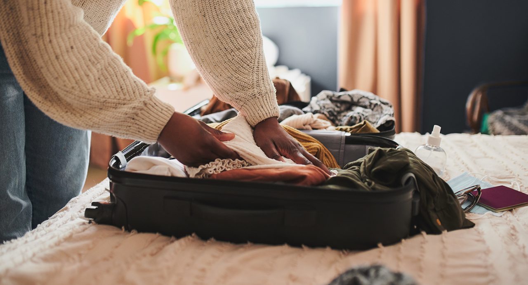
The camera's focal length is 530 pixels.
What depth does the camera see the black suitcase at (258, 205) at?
92.6 centimetres
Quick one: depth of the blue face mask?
122.6 centimetres
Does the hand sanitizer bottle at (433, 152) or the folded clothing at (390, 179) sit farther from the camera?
The hand sanitizer bottle
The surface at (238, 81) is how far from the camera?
119.4 centimetres
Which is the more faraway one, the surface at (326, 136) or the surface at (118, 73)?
The surface at (326, 136)
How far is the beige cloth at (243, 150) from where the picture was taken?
105.7 centimetres
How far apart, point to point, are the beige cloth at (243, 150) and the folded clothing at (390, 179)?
29.0 centimetres
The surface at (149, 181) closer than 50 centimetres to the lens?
No
